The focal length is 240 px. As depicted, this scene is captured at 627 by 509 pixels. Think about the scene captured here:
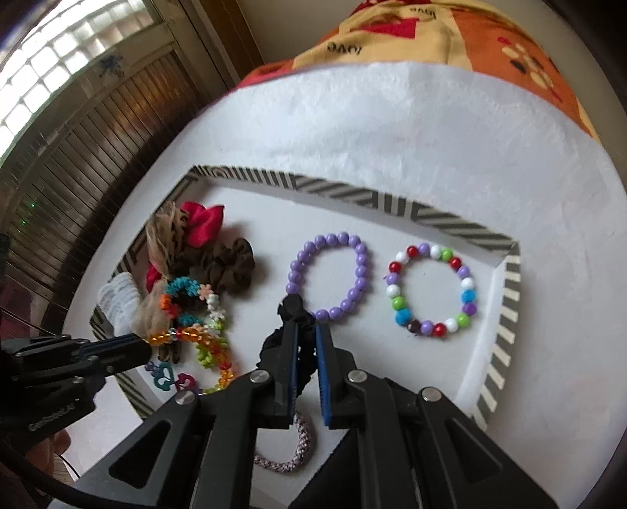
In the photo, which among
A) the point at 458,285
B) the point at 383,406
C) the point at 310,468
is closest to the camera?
the point at 383,406

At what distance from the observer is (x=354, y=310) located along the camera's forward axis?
159mm

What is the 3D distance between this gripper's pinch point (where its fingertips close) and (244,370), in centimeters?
6.4

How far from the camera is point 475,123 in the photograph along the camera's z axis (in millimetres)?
166

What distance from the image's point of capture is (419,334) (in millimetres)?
139

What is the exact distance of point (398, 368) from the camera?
0.133 m

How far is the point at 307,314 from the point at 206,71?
69.5 cm

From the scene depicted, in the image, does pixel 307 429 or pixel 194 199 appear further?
pixel 194 199

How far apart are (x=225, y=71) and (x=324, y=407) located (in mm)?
772

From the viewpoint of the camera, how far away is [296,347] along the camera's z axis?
0.099 meters

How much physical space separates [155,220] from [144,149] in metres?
0.404

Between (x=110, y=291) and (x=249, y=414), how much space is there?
21.8 centimetres

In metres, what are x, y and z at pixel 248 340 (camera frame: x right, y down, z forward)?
(-0.040, 0.054, 0.169)

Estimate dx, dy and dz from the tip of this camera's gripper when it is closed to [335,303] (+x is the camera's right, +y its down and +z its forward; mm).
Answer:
(22, -11, 36)

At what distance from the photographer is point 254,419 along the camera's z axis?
0.210 feet

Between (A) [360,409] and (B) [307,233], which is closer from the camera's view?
(A) [360,409]

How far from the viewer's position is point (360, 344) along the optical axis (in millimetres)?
147

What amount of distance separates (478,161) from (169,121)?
622 mm

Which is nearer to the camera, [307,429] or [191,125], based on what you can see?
[307,429]

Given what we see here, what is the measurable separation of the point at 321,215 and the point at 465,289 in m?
0.131

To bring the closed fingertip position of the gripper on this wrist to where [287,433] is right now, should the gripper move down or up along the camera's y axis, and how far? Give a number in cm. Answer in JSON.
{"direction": "down", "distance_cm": 7.2}

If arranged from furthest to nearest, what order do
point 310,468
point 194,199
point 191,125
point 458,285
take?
point 191,125 → point 194,199 → point 458,285 → point 310,468

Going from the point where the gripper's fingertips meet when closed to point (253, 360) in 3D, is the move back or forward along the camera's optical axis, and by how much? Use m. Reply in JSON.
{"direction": "forward", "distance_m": 0.032}

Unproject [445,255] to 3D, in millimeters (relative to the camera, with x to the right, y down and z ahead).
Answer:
(102, -9, 150)

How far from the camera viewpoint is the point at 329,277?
175 millimetres

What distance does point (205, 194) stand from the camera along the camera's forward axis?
0.874ft

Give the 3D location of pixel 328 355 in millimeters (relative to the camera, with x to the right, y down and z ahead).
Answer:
(10, 35, 91)
